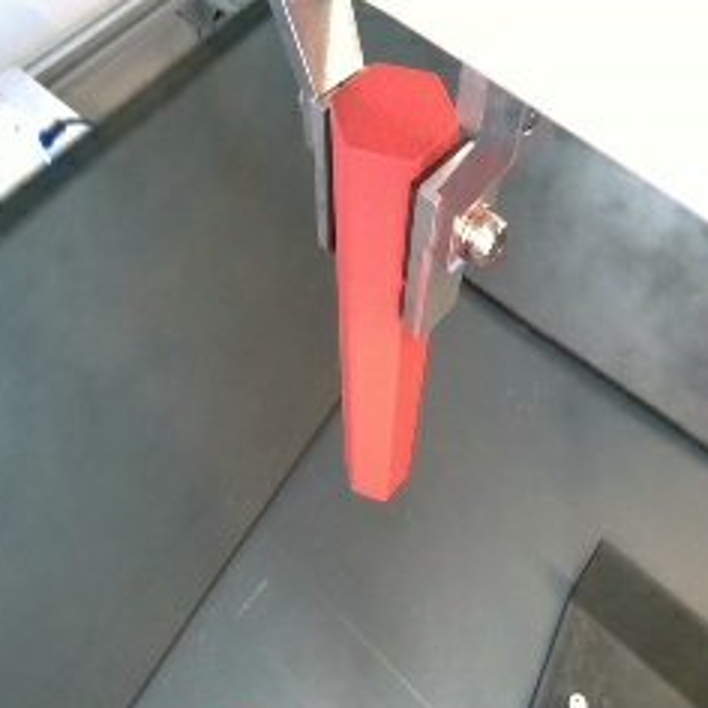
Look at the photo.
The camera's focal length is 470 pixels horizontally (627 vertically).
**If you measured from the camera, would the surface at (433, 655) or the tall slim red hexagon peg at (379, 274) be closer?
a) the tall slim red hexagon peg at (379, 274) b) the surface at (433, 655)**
a)

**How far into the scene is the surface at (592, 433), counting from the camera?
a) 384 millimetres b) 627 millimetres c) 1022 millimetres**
a)

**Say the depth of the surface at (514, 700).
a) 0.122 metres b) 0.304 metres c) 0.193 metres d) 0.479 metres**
b)

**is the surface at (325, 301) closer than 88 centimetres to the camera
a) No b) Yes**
b)

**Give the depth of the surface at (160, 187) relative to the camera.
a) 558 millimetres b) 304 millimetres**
b)

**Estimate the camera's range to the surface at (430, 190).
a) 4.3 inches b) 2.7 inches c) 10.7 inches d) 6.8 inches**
a)

